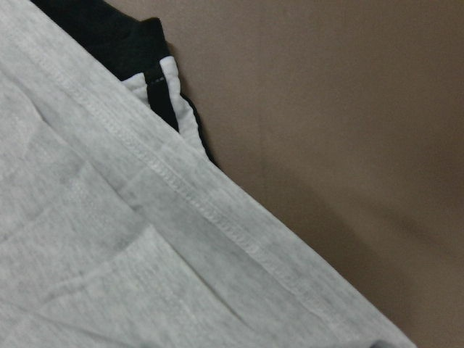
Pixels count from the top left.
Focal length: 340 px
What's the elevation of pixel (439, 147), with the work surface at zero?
0.0cm.
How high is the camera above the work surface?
16.2cm.
